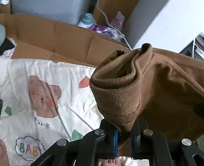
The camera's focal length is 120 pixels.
what is distance of the creased brown cardboard sheet at 59,39 to the camera
Answer in a sentence.
From the viewpoint of this photo, the creased brown cardboard sheet at 59,39 is 60.8 centimeters away.
Judging by depth only, is point 21,75 nearer to the viewer than point 126,137?
No.
Depth of point 36,84 from the viewer? Answer in a sentence.
The image puts point 36,84 at a depth of 56.9 centimeters.
What's the spatial distance between the creased brown cardboard sheet at 59,39 and point 121,165? Answer in a sentence.
The vector from the creased brown cardboard sheet at 59,39 to point 121,165 has a length of 71.5 centimeters.
Give me the difference in range between point 154,33 and point 203,157, the first being farther. Answer in a sentence.
Seen from the camera, point 154,33 lies further off than point 203,157 by about 42.7 centimeters.
Is point 102,91 located more distant from the camera compared to point 121,165?
No.
Distance between point 36,84 and point 102,91 please
Answer in a sentence.
The straight-line distance between point 36,84 and point 102,91 is 60.0 centimeters.
how far is point 203,157 from point 21,75 in real life
Answer in a sentence.
The distance of point 21,75 from point 203,157 is about 71.7 centimeters.
